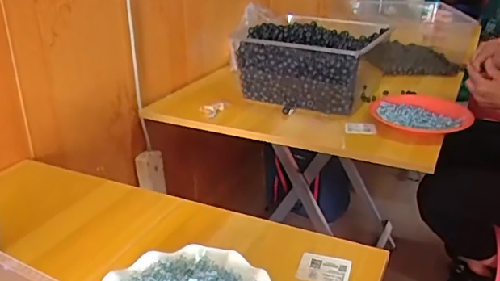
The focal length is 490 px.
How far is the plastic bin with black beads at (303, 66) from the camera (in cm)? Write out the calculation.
Edge pixels: (234, 58), (381, 71)
Physical size ≈ 34.2 cm
Size in pixels = √((381 − 234)² + (71 − 58)²) = 148 px
Distance = focal length × physical size / size in pixels = 490 × 34.2 / 148 = 113.2 cm
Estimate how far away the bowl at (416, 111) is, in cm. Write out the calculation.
Edge pixels: (370, 108), (474, 120)
Physical size ≈ 20.9 cm
Size in pixels = √((474 − 370)² + (120 − 108)²) = 105 px
Distance = focal length × physical size / size in pixels = 490 × 20.9 / 105 = 97.5 cm
